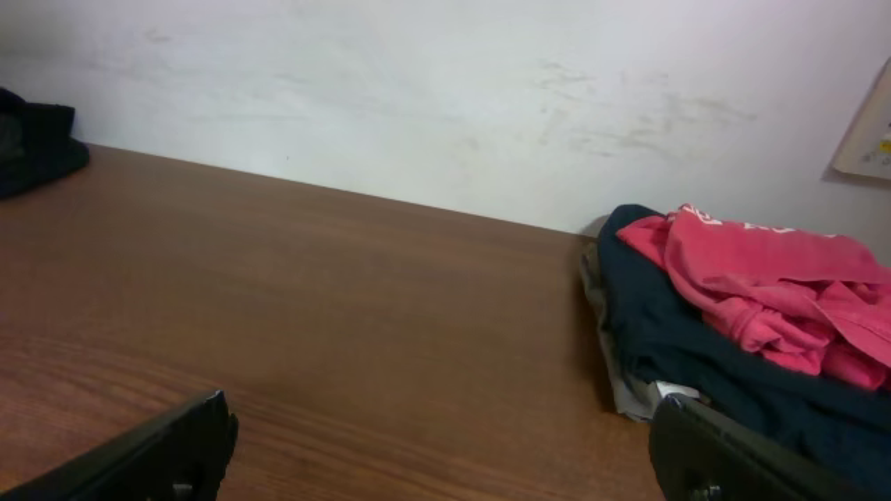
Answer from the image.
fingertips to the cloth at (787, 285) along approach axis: 23.1 cm.
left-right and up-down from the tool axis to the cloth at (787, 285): 26.4 cm to the right, 9.7 cm down.
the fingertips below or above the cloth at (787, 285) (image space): Below.
